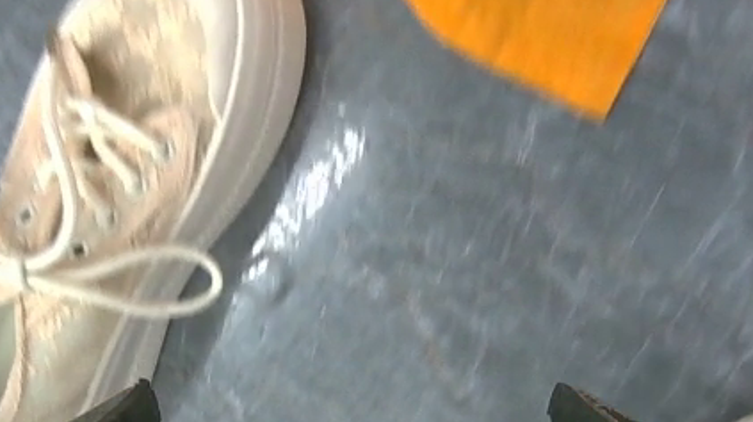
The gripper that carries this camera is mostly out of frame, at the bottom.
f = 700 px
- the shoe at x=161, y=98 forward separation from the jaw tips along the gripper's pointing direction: 0.16 m
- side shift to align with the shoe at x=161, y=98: Left by 0.08 m
